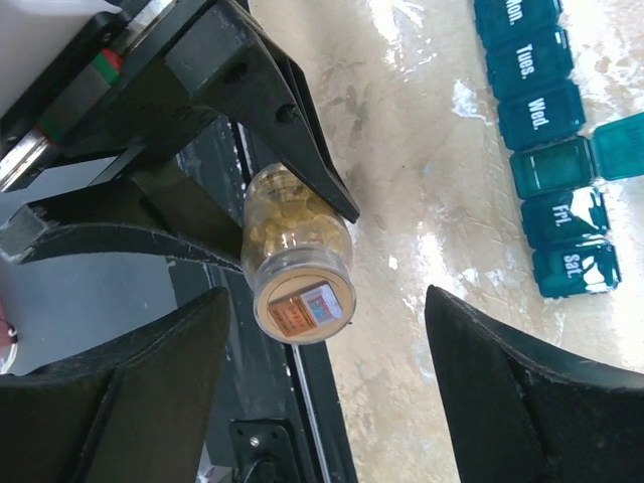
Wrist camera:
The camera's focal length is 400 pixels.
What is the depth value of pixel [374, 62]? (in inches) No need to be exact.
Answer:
It's roughly 11 inches from the lens.
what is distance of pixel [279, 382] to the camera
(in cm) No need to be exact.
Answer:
Estimated at 35 centimetres.
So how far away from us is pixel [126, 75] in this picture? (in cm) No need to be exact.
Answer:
Close to 10 centimetres.
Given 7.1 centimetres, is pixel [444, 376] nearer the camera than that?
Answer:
No.
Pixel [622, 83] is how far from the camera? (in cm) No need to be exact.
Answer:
Roughly 21 centimetres.
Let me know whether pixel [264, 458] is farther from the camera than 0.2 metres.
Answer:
Yes.
